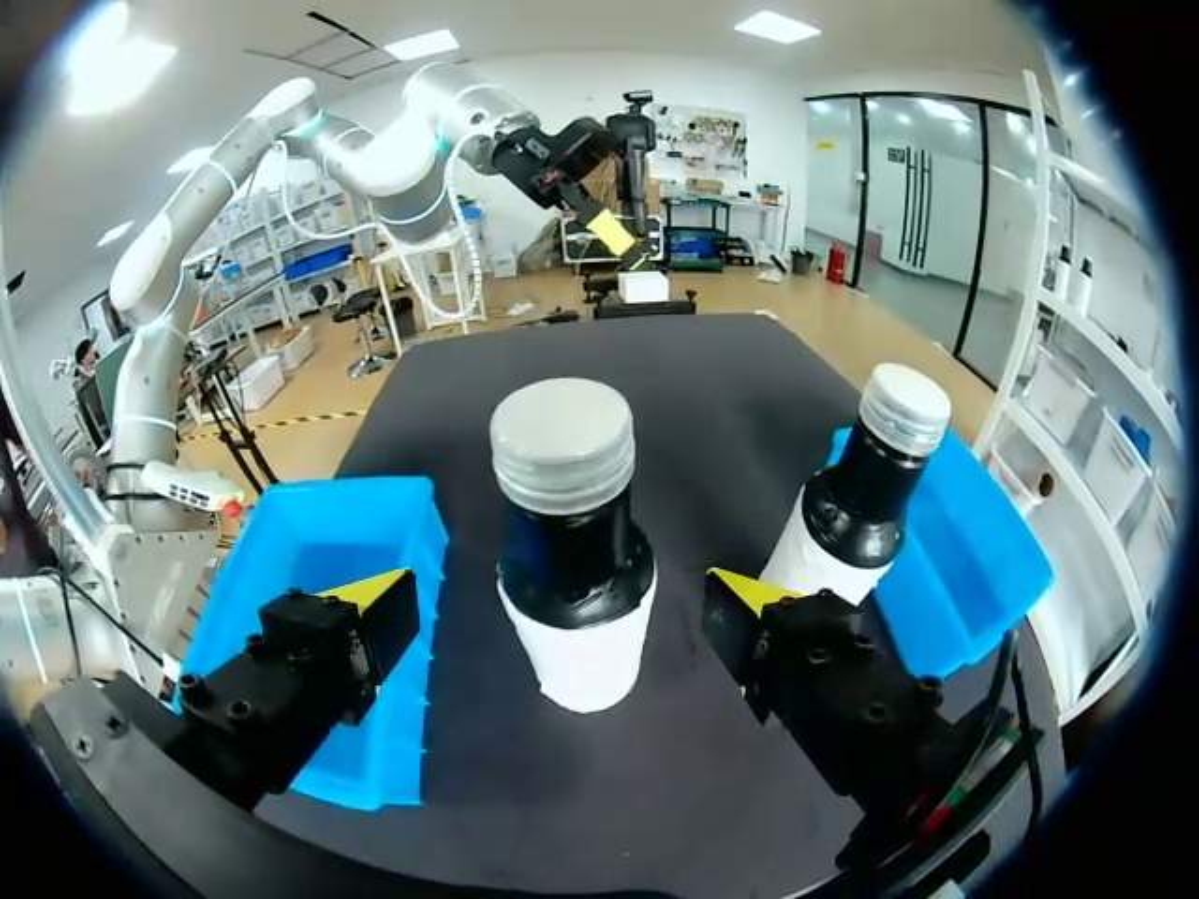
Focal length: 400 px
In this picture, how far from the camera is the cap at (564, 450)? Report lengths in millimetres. 96
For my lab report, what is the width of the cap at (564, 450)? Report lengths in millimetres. 36
